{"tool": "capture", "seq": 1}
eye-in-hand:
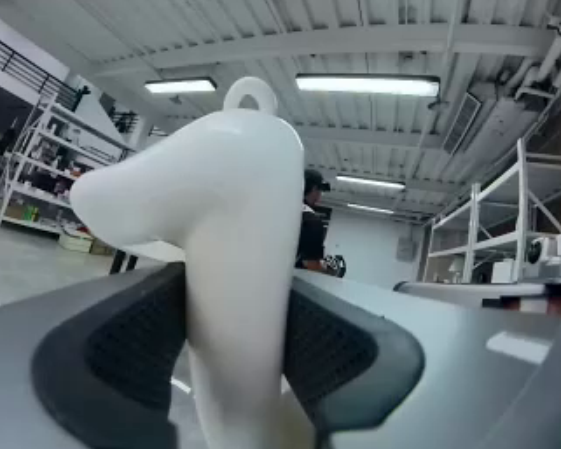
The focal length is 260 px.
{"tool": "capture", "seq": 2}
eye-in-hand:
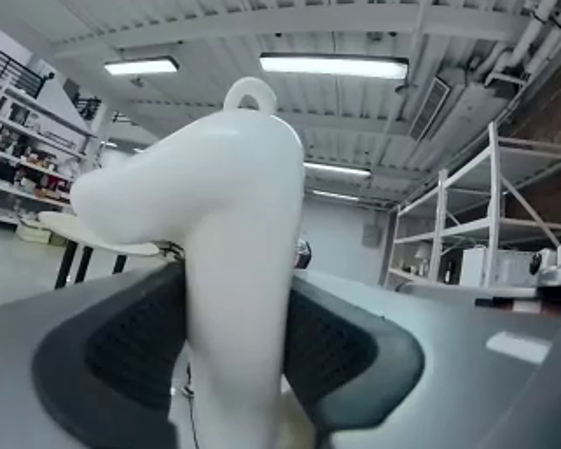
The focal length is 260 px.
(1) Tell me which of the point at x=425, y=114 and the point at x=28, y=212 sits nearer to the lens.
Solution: The point at x=425, y=114.
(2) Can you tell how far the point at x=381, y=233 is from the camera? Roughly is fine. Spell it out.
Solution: Six hundred forty-nine centimetres.
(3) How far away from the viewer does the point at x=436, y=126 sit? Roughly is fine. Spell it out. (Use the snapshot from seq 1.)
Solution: Three hundred thirteen centimetres.
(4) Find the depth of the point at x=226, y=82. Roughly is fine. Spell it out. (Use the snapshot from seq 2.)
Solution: Three hundred seven centimetres.
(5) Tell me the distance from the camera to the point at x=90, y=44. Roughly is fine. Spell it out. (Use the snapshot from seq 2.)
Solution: Two hundred nineteen centimetres.
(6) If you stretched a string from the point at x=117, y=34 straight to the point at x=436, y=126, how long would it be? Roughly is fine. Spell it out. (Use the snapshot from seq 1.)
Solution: Four hundred twenty-three centimetres.
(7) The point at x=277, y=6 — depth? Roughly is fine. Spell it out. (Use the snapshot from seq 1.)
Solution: One hundred sixty-four centimetres.
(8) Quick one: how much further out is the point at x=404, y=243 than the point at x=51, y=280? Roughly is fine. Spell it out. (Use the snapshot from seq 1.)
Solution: Four hundred twenty-four centimetres.
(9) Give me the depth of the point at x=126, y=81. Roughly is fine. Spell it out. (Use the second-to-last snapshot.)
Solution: Three hundred forty-one centimetres.
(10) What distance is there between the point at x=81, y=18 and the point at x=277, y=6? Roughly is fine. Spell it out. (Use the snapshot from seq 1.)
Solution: Two hundred fifty-two centimetres.
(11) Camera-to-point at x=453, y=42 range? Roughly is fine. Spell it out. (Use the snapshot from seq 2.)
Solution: One hundred seventy-five centimetres.
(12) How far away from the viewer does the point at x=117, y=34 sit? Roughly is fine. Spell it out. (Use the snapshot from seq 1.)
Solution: Two hundred sixteen centimetres.
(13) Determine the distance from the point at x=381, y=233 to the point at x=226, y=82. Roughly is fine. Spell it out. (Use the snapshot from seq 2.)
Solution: Five hundred seven centimetres.
